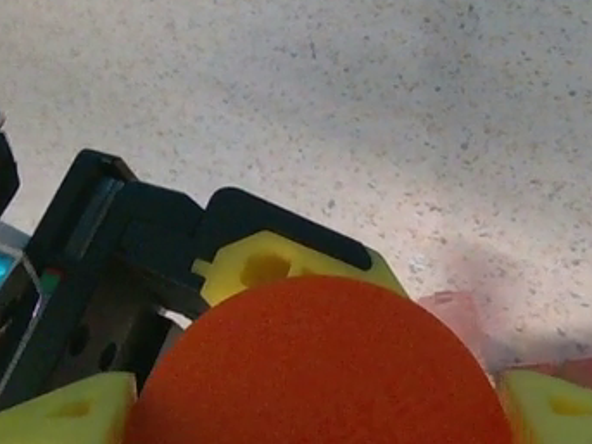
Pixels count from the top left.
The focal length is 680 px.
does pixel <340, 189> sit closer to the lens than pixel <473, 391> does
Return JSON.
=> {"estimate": false}
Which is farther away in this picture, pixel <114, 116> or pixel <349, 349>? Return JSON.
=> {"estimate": "pixel <114, 116>"}
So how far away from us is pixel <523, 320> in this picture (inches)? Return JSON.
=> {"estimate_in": 14}
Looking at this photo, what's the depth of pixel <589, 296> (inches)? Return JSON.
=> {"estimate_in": 13}
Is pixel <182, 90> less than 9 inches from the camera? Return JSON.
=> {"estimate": false}
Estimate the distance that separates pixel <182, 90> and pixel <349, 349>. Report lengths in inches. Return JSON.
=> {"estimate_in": 16}
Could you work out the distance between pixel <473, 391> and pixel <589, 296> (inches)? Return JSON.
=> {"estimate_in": 11}
